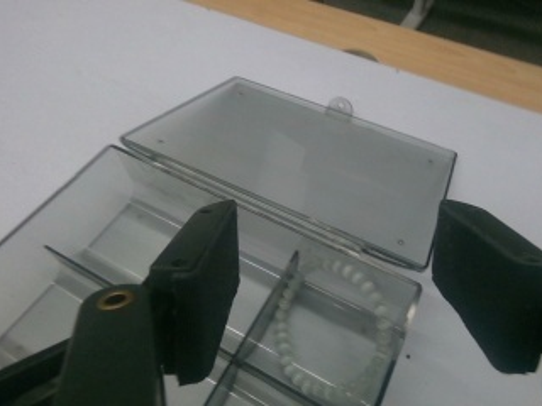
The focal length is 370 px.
pixel x=492, y=34 vs pixel x=261, y=242 closest: Pixel x=261, y=242
deeper object, pixel x=297, y=76 vs pixel x=431, y=283: Pixel x=297, y=76
the divider @ x=270, y=308 depth estimate: 19 centimetres
pixel x=127, y=276 depth: 21 centimetres
